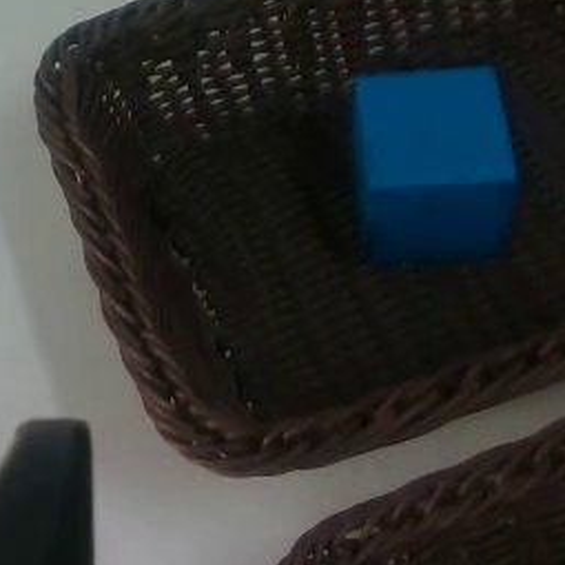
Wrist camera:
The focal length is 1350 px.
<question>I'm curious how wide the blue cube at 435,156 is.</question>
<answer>about 2.1 inches</answer>
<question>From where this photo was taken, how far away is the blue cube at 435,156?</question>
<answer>about 18.2 inches</answer>
